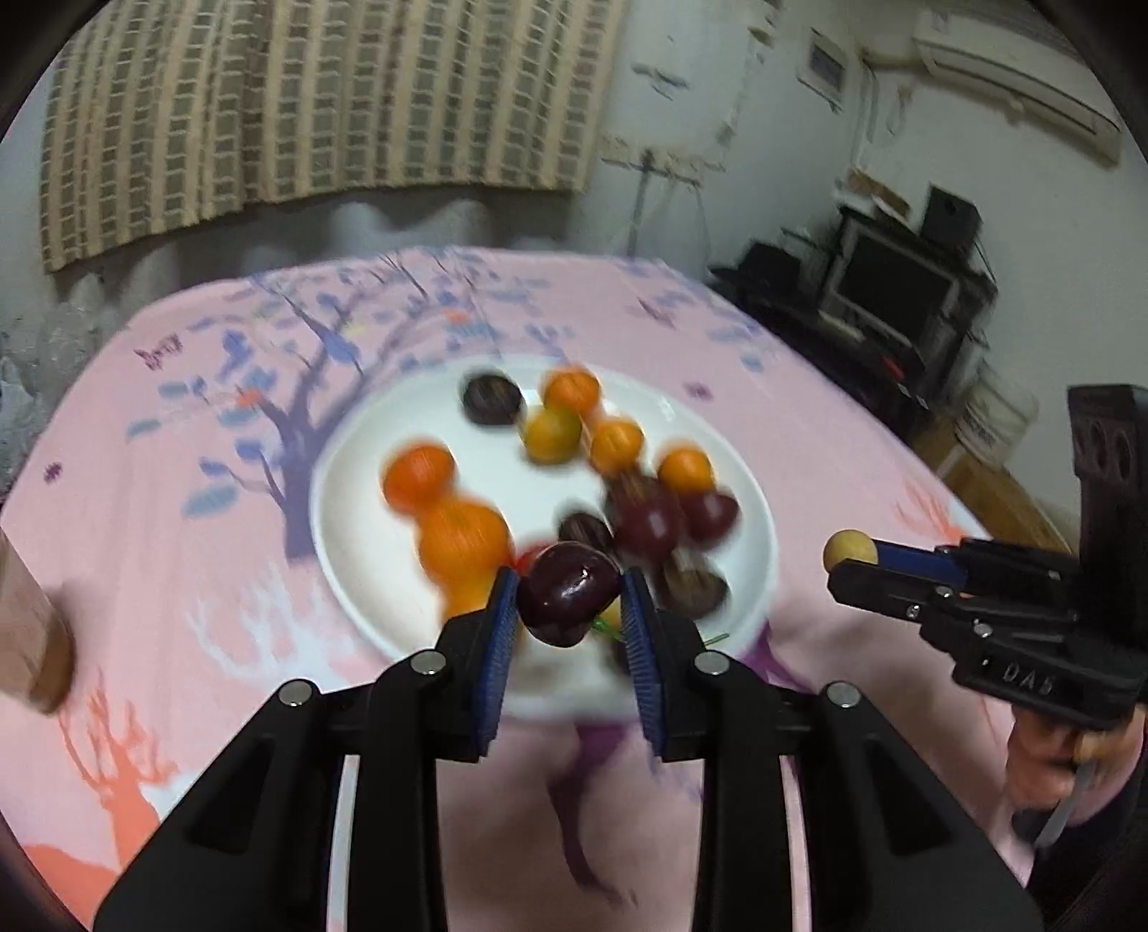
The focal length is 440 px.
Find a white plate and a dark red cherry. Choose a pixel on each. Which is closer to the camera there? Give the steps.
White plate: pixel (359, 459), depth ≈ 23.6 cm
Dark red cherry: pixel (569, 601), depth ≈ 10.8 cm
Comparison: 10.8 < 23.6
Closer: dark red cherry
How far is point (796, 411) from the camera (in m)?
0.403
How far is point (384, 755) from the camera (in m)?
0.052
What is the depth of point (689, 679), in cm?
7.4
